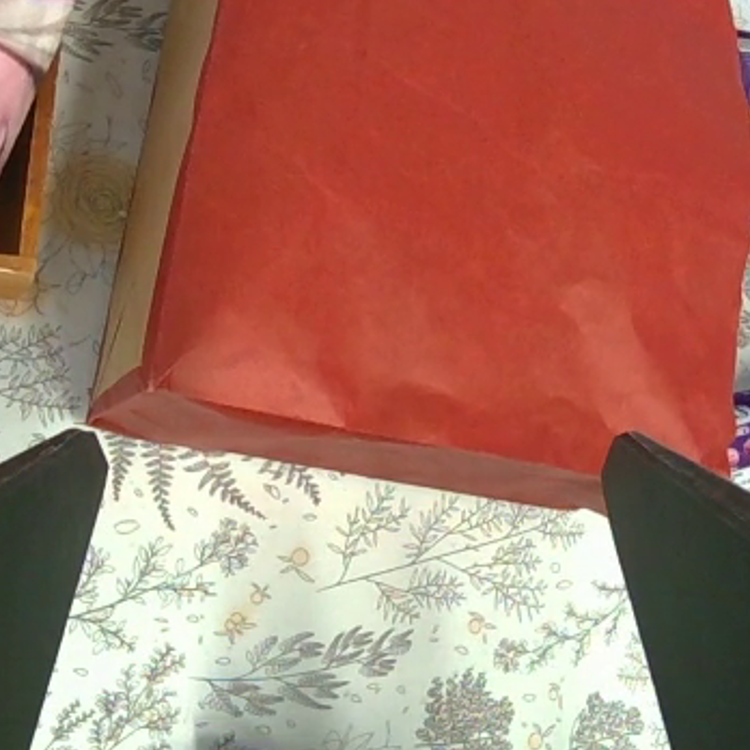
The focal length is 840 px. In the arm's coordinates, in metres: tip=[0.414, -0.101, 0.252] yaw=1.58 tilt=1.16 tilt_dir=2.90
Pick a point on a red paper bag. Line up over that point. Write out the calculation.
Red paper bag: pixel (436, 251)
Spot straight below the gripper: (76, 494)
Error right in the image ≈ 0.094 m
Error up in the image ≈ 0.084 m
Image right, in the arm's axes = (cos(yaw), sin(yaw)) = (cos(1.58), sin(1.58)) = (-0.009, 1.000)
Image up, in the arm's axes = (-sin(yaw), cos(yaw)) = (-1.000, -0.009)
Move = error right × image right + error up × image up = 0.094 × (-0.009, 1.000) + 0.084 × (-1.000, -0.009) = (-0.085, 0.093) m
Target = tip + move = (0.414, -0.101) + (-0.085, 0.093) = (0.329, -0.008) m
Length of the move = √((-0.085)² + 0.093²) = 0.126 m
Lined up before moving (within 0.02 m)? 0.126 ≥ 0.02, so no
